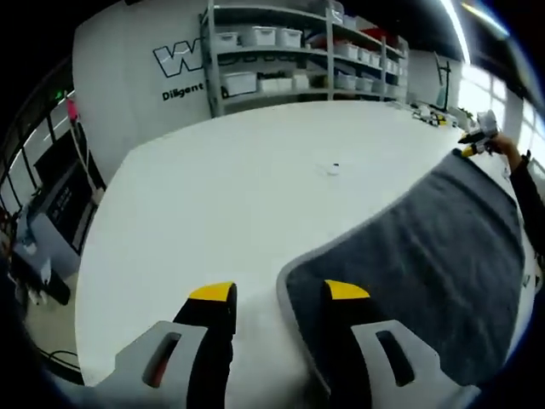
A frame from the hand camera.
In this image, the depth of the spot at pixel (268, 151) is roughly 0.357 m.
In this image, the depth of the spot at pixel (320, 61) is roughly 2.292 m.
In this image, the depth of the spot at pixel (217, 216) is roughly 0.219 m.
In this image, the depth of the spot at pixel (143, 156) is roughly 0.442 m.
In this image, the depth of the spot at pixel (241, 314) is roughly 0.126 m.
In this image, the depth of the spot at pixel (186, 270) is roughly 0.159 m.
